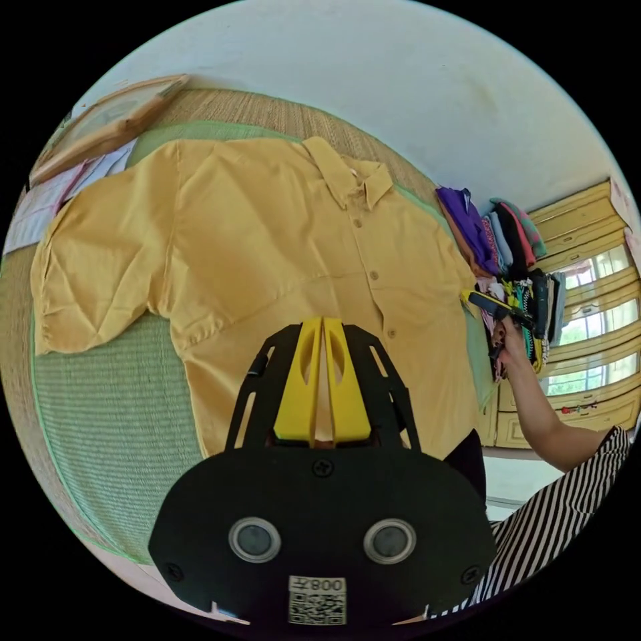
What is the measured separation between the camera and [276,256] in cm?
21.5

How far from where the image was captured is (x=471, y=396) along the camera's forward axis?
0.416 metres

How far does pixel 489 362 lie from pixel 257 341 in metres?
0.865

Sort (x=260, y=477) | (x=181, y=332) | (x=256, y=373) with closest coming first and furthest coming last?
(x=260, y=477)
(x=256, y=373)
(x=181, y=332)

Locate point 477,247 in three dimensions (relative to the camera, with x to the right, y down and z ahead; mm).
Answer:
(574, -294, 522)

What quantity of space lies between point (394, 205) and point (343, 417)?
0.475 metres

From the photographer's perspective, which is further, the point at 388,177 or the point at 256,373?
the point at 388,177

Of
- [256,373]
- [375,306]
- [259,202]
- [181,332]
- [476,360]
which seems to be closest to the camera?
[256,373]

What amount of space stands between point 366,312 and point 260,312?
0.507 feet

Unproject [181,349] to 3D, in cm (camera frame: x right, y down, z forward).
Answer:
(-13.4, 2.2, 14.8)

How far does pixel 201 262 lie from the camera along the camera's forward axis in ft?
0.544

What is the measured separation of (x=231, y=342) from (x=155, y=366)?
8.6cm

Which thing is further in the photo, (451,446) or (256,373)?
(451,446)

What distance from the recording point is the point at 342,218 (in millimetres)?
288

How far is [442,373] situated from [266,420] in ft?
1.340

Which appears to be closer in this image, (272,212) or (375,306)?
(272,212)

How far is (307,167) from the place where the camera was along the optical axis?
26.6 cm

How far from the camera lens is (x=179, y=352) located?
14.7cm

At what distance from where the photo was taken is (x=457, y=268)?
0.474 metres

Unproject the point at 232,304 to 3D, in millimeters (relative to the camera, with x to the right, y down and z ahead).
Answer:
(-93, -23, 181)

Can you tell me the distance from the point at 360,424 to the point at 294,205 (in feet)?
0.939

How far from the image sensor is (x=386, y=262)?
0.322m

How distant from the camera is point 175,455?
12.9cm
